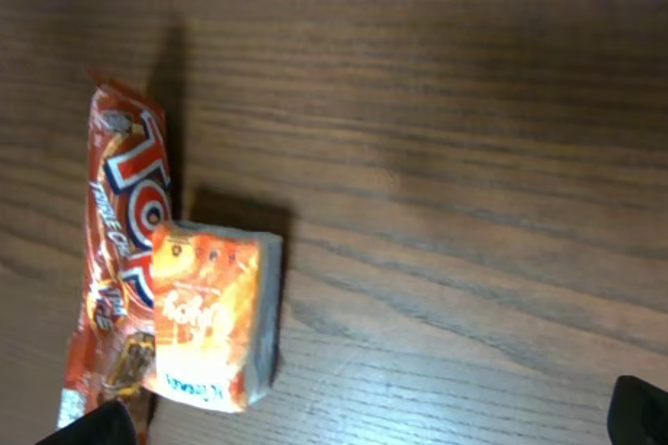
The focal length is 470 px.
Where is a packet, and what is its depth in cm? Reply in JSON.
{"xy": [215, 261], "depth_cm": 18.5}
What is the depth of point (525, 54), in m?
0.178
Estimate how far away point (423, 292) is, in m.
0.195
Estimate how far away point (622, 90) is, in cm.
17.0
